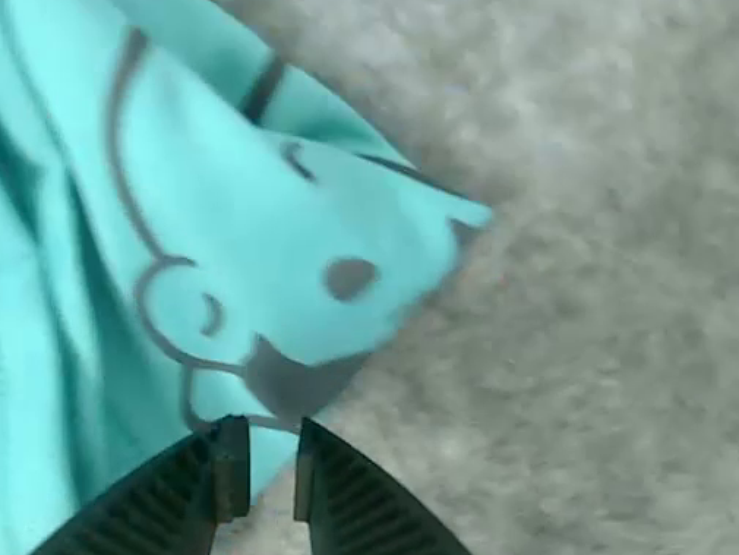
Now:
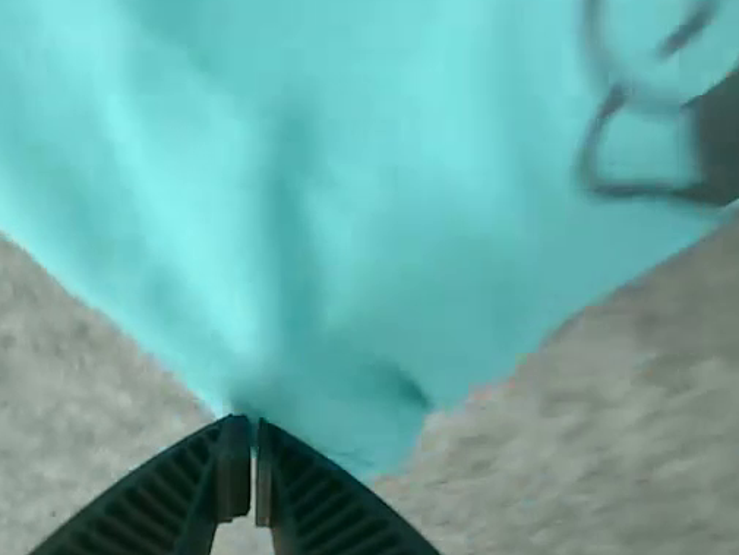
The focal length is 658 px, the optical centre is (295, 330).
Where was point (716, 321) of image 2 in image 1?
hidden
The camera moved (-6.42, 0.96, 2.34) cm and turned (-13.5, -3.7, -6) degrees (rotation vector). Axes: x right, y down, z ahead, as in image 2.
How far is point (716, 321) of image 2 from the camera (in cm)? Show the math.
Match in image 1: hidden, so can't triangulate
Estimated depth ≈ 14.9 cm
